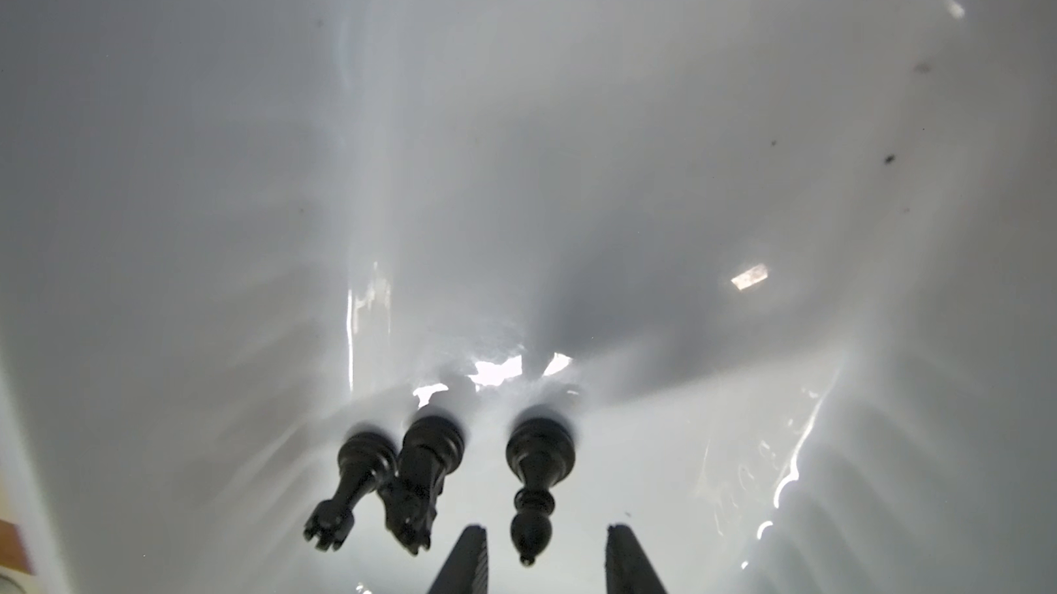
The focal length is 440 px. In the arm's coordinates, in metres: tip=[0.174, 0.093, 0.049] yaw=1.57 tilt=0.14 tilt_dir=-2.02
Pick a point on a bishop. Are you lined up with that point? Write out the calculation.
Bishop: at (535, 473)
Where the gripper would land: (549, 485)
Offset right in the image ~ -0.004 m
Offset up in the image ~ -0.001 m
Image right, in the arm's axes = (cos(yaw), sin(yaw)) = (cos(1.57), sin(1.57)) = (0.001, 1.000)
Image up, in the arm's axes = (-sin(yaw), cos(yaw)) = (-1.000, 0.001)
Move = offset right * image right + offset up * image up = -0.004 * (0.001, 1.000) + (-0.001) * (-1.000, 0.001) = (0.001, -0.004) m
Goal = tip + move = (0.174, 0.093) + (0.001, -0.004) = (0.175, 0.089) m
Length of the move = sqrt(0.001**2 + (-0.004)**2) = 0.004 m
Lined up (within 0.02 m)? 0.004 < 0.02, so yes
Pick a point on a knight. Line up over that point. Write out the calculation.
Knight: at (422, 473)
Where the gripper would land: (549, 485)
Offset right in the image ~ -0.034 m
Offset up in the image ~ -0.003 m
Image right, in the arm's axes = (cos(yaw), sin(yaw)) = (cos(1.57), sin(1.57)) = (0.001, 1.000)
Image up, in the arm's axes = (-sin(yaw), cos(yaw)) = (-1.000, 0.001)
Move = offset right * image right + offset up * image up = -0.034 * (0.001, 1.000) + (-0.003) * (-1.000, 0.001) = (0.003, -0.034) m
Goal = tip + move = (0.174, 0.093) + (0.003, -0.034) = (0.177, 0.059) m
Length of the move = sqrt(0.003**2 + (-0.034)**2) = 0.034 m
Lined up before the move (within 0.02 m)? 0.034 >= 0.02, so no
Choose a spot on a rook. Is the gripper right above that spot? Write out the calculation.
Rook: at (353, 481)
Where the gripper would land: (549, 485)
Offset right in the image ~ -0.056 m
Offset up in the image ~ -0.010 m
Image right, in the arm's axes = (cos(yaw), sin(yaw)) = (cos(1.57), sin(1.57)) = (0.001, 1.000)
Image up, in the arm's axes = (-sin(yaw), cos(yaw)) = (-1.000, 0.001)
Move = offset right * image right + offset up * image up = -0.056 * (0.001, 1.000) + (-0.010) * (-1.000, 0.001) = (0.010, -0.056) m
Goal = tip + move = (0.174, 0.093) + (0.010, -0.056) = (0.184, 0.037) m
Length of the move = sqrt(0.010**2 + (-0.056)**2) = 0.057 m
Lined up (within 0.02 m)? 0.057 >= 0.02, so no
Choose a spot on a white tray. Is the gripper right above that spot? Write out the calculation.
White tray: at (611, 121)
Where the gripper would land: (549, 485)
Offset right in the image ~ 0.012 m
Offset up in the image ~ 0.079 m
Image right, in the arm's axes = (cos(yaw), sin(yaw)) = (cos(1.57), sin(1.57)) = (0.001, 1.000)
Image up, in the arm's axes = (-sin(yaw), cos(yaw)) = (-1.000, 0.001)
Move = offset right * image right + offset up * image up = 0.012 * (0.001, 1.000) + 0.079 * (-1.000, 0.001) = (-0.079, 0.012) m
Goal = tip + move = (0.174, 0.093) + (-0.079, 0.012) = (0.095, 0.105) m
Length of the move = sqrt((-0.079)**2 + 0.012**2) = 0.080 m
Lined up (within 0.02 m)? 0.080 >= 0.02, so no
